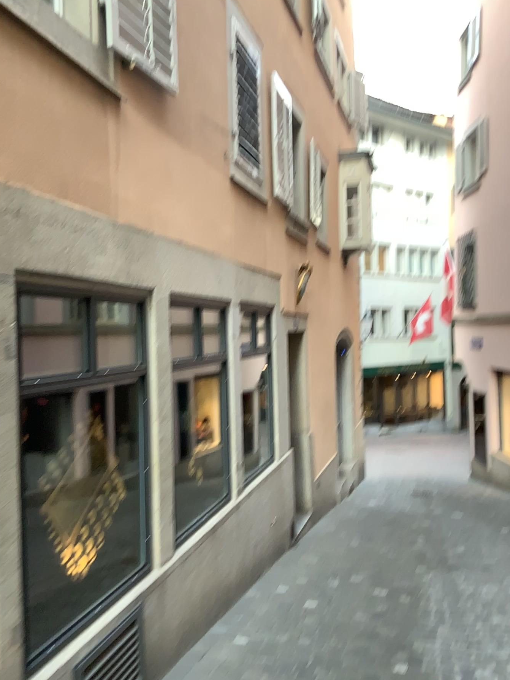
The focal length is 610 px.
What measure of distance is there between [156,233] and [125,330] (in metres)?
0.64

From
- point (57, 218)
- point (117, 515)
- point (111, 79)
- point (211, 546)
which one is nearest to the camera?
point (57, 218)

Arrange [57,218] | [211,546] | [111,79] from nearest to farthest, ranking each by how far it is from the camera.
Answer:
[57,218] → [111,79] → [211,546]

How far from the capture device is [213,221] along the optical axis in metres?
4.64

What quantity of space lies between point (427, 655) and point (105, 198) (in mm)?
3461

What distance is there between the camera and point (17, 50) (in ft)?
8.07

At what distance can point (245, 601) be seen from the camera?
4.80 m

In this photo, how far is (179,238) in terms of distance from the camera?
4.07m

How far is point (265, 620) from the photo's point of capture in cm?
444

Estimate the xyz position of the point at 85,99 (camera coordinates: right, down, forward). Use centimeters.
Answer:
(-82, -117, 296)

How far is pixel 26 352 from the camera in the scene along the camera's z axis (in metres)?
2.73

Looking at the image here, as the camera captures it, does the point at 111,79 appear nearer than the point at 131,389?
Yes

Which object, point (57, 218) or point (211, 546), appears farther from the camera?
point (211, 546)

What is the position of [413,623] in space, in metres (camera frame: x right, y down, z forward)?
(1.14, 2.05, 4.40)

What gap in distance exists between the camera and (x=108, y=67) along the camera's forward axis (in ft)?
10.4

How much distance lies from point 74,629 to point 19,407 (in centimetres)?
110

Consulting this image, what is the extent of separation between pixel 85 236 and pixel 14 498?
127 centimetres

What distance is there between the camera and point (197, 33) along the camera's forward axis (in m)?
4.41

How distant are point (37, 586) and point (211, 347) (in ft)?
7.66

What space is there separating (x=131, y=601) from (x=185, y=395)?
148 centimetres

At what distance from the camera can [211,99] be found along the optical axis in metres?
4.70

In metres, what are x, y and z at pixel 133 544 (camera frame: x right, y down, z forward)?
(-0.71, 1.19, 3.58)
